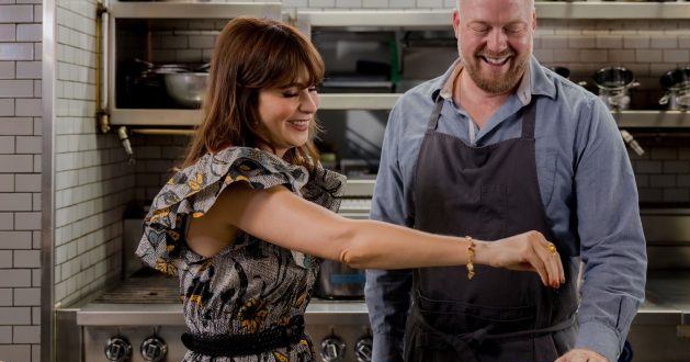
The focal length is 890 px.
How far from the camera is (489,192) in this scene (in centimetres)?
266

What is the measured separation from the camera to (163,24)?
14.6 feet

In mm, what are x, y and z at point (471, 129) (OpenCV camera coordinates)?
(390, -158, 2747)

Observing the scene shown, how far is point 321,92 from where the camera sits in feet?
13.9

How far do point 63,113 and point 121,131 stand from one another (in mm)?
515

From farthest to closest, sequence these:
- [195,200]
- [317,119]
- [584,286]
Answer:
[317,119]
[584,286]
[195,200]

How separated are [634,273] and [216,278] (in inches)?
44.1

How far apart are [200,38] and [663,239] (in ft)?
8.27

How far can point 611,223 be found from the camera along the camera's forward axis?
247 cm

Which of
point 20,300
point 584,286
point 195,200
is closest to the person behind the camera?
point 195,200

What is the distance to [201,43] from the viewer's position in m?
4.54

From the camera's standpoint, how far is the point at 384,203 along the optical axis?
287 centimetres

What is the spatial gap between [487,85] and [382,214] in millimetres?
547

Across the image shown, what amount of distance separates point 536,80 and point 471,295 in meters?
0.68

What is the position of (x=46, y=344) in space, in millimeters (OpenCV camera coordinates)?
(-1128, 620, 3439)

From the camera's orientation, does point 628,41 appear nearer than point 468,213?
No

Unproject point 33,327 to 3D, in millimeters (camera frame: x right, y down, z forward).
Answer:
(-1178, 554, 3442)

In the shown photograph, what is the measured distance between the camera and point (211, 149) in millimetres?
2141

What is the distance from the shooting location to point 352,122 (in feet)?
14.7

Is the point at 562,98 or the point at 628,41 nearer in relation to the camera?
the point at 562,98

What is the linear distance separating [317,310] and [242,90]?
1.55 meters

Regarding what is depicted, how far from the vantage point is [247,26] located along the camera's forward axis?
2.18m

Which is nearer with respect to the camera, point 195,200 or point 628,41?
point 195,200
